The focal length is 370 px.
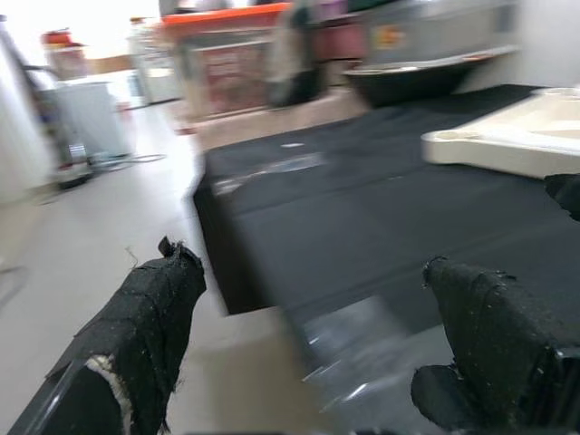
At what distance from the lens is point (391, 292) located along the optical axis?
0.286 m

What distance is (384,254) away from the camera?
0.331 metres

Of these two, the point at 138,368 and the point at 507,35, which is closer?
the point at 138,368

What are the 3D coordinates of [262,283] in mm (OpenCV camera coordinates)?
(-29, 59, 338)

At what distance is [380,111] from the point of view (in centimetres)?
79.7

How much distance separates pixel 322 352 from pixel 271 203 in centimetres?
24.3

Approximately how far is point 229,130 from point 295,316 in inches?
31.14

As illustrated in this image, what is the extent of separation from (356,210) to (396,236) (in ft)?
0.222

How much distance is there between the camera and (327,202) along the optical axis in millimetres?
436

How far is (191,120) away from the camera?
0.989m

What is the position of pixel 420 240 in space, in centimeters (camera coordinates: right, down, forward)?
(11.8, 2.0, 34.2)

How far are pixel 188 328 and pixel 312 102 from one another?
1013mm

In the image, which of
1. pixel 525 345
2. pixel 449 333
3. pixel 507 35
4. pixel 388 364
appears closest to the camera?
pixel 525 345

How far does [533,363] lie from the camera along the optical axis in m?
0.063

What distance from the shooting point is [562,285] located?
0.873ft

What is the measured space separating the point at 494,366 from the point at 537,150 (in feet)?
1.399

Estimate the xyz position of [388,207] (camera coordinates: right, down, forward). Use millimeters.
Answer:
(104, -12, 406)

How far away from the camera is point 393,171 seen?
49.5cm

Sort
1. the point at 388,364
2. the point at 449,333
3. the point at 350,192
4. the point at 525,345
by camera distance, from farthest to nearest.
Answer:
the point at 350,192 → the point at 388,364 → the point at 449,333 → the point at 525,345

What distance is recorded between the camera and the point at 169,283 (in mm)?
83

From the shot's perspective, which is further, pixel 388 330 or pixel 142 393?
pixel 388 330

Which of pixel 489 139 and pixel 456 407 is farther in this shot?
pixel 489 139

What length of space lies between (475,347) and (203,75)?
3.264ft
